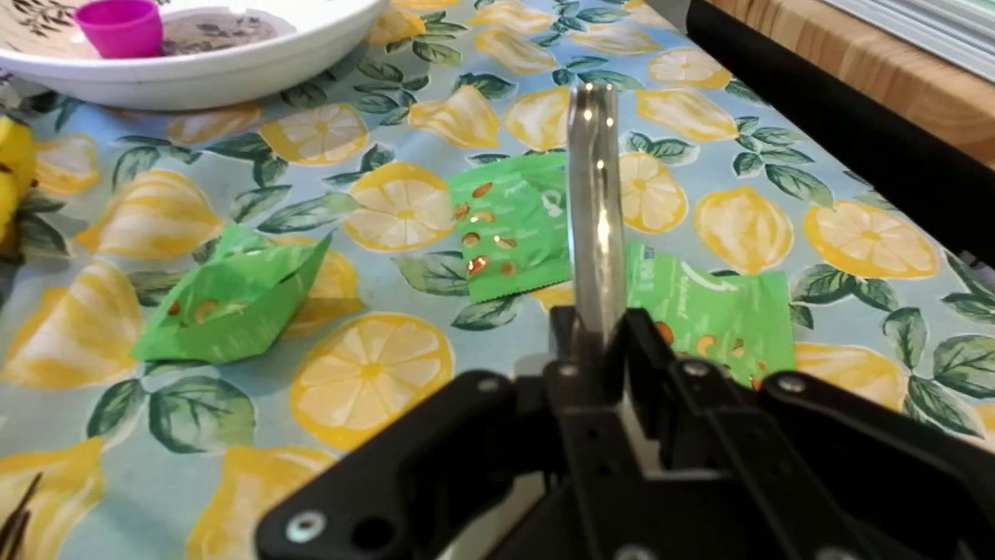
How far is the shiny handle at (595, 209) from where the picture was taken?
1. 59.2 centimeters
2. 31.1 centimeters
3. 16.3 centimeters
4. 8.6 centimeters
3.
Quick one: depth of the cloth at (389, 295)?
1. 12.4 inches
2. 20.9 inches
1.
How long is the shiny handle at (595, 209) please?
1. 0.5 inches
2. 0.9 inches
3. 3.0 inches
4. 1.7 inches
3.
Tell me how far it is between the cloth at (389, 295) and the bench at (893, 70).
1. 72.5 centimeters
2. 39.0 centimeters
2.
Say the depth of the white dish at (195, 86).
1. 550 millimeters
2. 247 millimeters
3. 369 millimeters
3.
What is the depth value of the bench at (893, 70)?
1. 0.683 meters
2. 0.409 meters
2.
